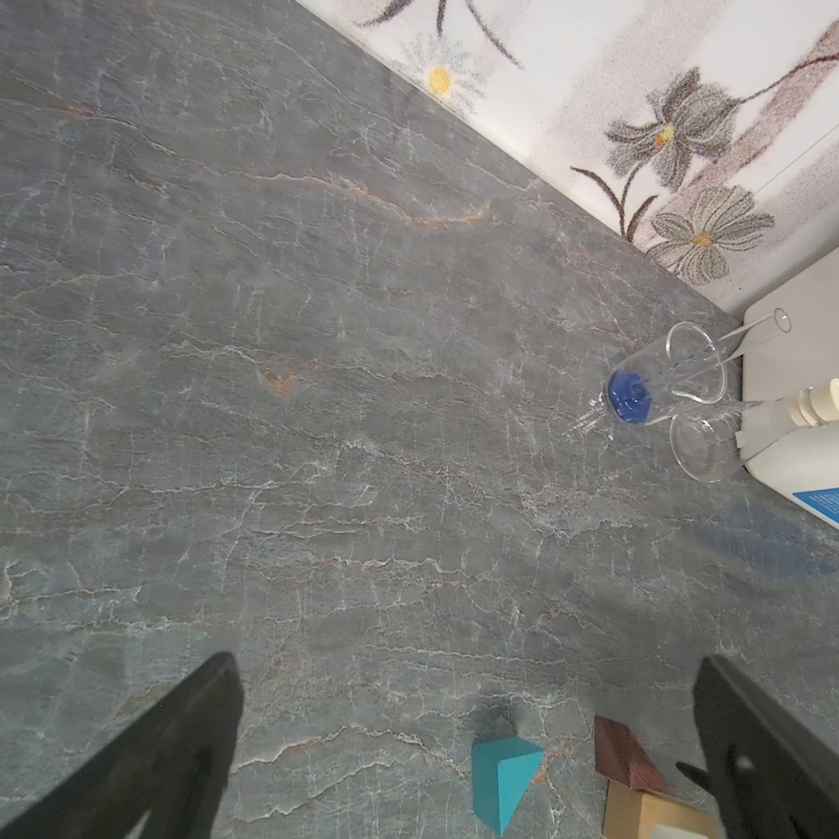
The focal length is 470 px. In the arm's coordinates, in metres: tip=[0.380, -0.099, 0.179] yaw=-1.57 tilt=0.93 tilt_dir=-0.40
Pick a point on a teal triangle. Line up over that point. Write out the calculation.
Teal triangle: pixel (507, 761)
Going straight down, the gripper lands at: (307, 636)
Offset right in the picture ≈ 0.099 m
Offset up in the picture ≈ -0.056 m
Picture right, in the arm's axes = (cos(yaw), sin(yaw)) = (cos(-1.57), sin(-1.57)) = (0.001, -1.000)
Picture up, in the arm's axes = (-sin(yaw), cos(yaw)) = (1.000, 0.001)
Move = offset right × picture right + offset up × picture up = 0.099 × (0.001, -1.000) + (-0.056) × (1.000, 0.001) = (-0.056, -0.099) m
Target = tip + move = (0.380, -0.099) + (-0.056, -0.099) = (0.324, -0.198) m
Length of the move = √((-0.056)² + (-0.099)²) = 0.114 m
Lined up to begin with (within 0.02 m)? 0.114 ≥ 0.02, so no
